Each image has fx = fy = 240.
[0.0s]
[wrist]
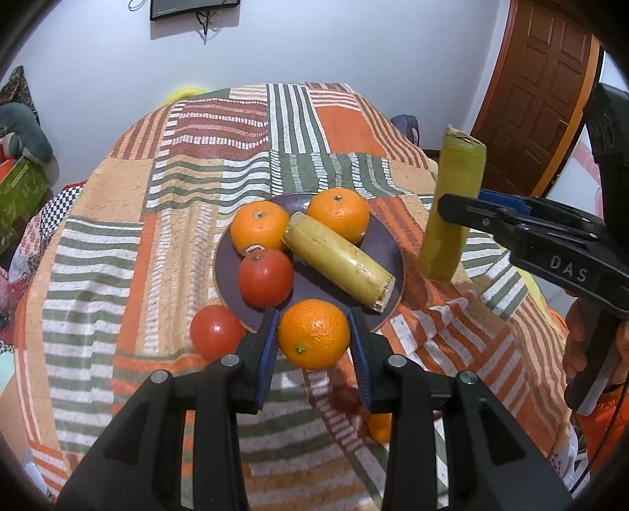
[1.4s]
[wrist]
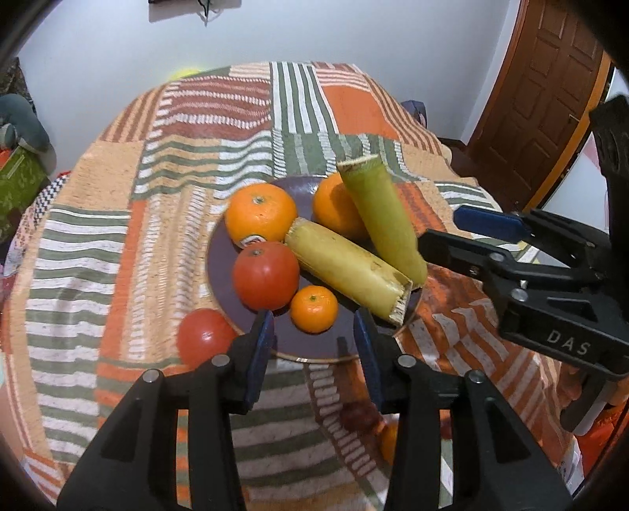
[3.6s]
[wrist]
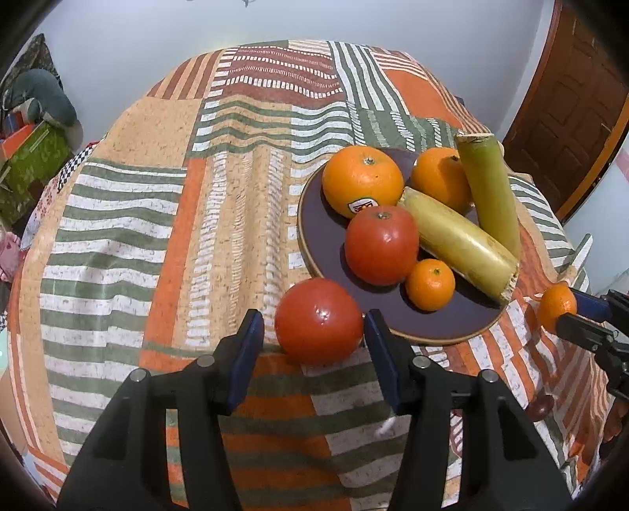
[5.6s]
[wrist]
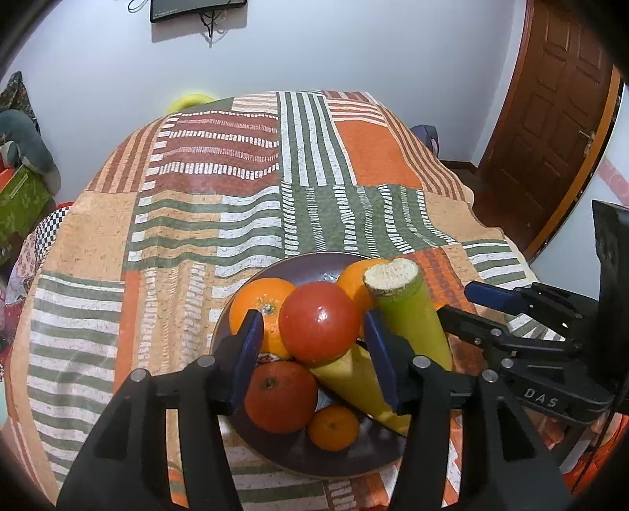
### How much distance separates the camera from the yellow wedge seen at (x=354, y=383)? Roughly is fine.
The picture puts the yellow wedge seen at (x=354, y=383) at a depth of 0.14 m.

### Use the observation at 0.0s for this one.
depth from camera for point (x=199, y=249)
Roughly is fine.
The z-distance from the camera to point (x=199, y=249) is 0.24 m.

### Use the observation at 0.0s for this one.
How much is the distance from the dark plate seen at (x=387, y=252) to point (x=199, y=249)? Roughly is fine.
Taking depth into account, the dark plate seen at (x=387, y=252) and point (x=199, y=249) are 0.20 m apart.

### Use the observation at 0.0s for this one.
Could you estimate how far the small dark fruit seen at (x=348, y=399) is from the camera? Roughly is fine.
The camera is separated from the small dark fruit seen at (x=348, y=399) by 0.16 m.

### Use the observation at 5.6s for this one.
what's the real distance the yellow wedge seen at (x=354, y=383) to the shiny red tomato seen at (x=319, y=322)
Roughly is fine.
The estimated distance from the shiny red tomato seen at (x=319, y=322) to the yellow wedge seen at (x=354, y=383) is 0.05 m.

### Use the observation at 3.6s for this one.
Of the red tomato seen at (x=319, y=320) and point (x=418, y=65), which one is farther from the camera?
Comparing how far point (x=418, y=65) and the red tomato seen at (x=319, y=320) are from the camera, the farther is point (x=418, y=65).

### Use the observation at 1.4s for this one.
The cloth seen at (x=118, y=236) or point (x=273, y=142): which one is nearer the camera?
For the cloth seen at (x=118, y=236) versus point (x=273, y=142), closer to the camera is the cloth seen at (x=118, y=236).

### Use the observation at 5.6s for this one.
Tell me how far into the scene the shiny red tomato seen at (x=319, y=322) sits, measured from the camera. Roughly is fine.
The picture puts the shiny red tomato seen at (x=319, y=322) at a depth of 0.12 m.

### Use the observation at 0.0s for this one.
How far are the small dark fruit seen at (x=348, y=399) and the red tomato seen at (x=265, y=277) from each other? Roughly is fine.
The segment joining the small dark fruit seen at (x=348, y=399) and the red tomato seen at (x=265, y=277) has a length of 0.12 m.

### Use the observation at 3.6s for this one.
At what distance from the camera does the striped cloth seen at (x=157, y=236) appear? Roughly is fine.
The distance between the lens and the striped cloth seen at (x=157, y=236) is 0.17 m.

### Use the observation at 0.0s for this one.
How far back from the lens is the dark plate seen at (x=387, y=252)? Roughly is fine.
The dark plate seen at (x=387, y=252) appears at a camera distance of 0.25 m.

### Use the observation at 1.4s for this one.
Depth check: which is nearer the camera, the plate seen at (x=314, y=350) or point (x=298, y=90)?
Of the plate seen at (x=314, y=350) and point (x=298, y=90), nearest the camera position is the plate seen at (x=314, y=350).

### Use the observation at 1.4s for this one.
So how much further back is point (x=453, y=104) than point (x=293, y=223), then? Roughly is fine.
The difference in camera distance, point (x=453, y=104) minus point (x=293, y=223), is 1.19 m.

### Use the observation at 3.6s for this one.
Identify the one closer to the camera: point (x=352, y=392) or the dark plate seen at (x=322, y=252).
Of the two, point (x=352, y=392) and the dark plate seen at (x=322, y=252), the one nearest the camera is point (x=352, y=392).

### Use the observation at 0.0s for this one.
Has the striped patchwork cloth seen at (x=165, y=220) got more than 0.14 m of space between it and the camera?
yes

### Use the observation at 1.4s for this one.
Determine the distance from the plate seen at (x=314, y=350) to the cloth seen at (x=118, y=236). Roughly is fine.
The Euclidean distance from the plate seen at (x=314, y=350) to the cloth seen at (x=118, y=236) measures 0.24 m.

